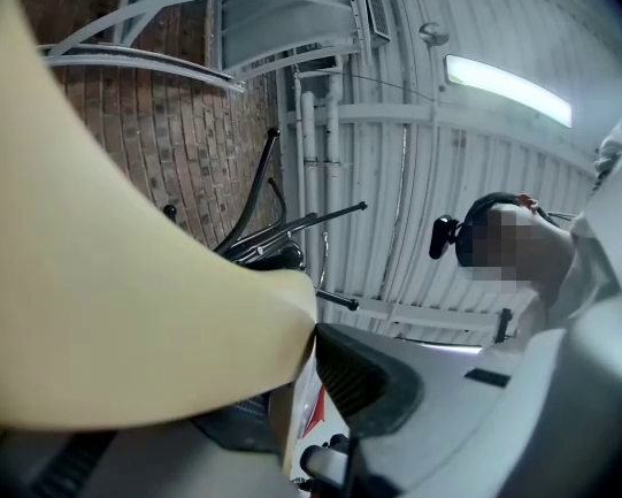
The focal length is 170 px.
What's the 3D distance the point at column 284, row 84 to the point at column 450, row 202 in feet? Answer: approx. 5.7 feet
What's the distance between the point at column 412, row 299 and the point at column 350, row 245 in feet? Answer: approx. 3.2 feet
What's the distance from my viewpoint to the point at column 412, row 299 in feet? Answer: approx. 6.1 feet
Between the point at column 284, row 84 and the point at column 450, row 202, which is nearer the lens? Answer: the point at column 284, row 84
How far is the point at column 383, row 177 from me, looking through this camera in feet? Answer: approx. 4.6 feet
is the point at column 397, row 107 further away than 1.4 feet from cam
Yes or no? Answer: yes
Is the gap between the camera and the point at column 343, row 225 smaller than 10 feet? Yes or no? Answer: yes
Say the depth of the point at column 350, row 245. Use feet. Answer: approx. 6.0 feet
